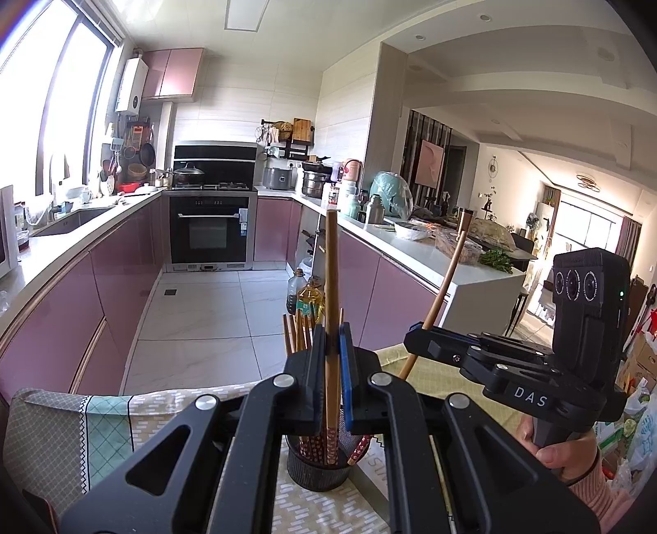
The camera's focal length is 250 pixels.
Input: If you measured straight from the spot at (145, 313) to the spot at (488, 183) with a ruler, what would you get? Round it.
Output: 5.3 m.
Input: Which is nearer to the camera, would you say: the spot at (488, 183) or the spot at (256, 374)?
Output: The spot at (256, 374).
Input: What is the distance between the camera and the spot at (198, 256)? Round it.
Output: 2.1 m.
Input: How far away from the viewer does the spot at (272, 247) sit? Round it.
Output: 2.4 m.
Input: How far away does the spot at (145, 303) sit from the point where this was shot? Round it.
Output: 1.4 m.
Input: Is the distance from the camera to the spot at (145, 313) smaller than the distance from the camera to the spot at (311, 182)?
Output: Yep.
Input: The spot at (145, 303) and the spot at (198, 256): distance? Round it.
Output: 0.8 m.
